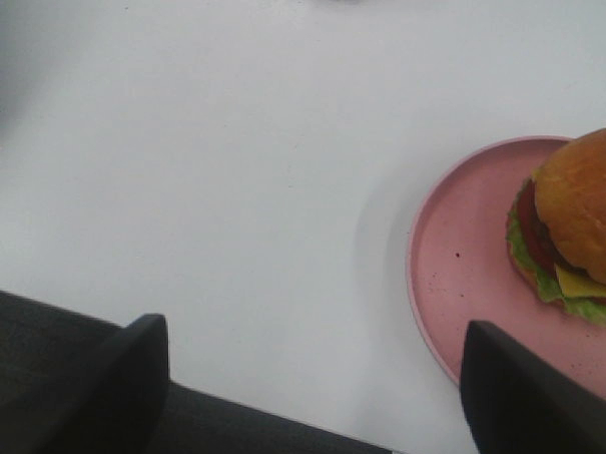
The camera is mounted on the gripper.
What's the spacing between the jaw tips and the burger at (586, 214)? Report lengths in inches. No need to be exact. Answer in JSON.
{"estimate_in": 9}
Whether the pink plate at (461, 272) is to the gripper's right. Answer in JSON.
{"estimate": true}
What's the approach distance from the fingertips to the pink plate at (461, 272)? Report lengths in inches. No need to be exact. Answer in JSON.
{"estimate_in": 8}
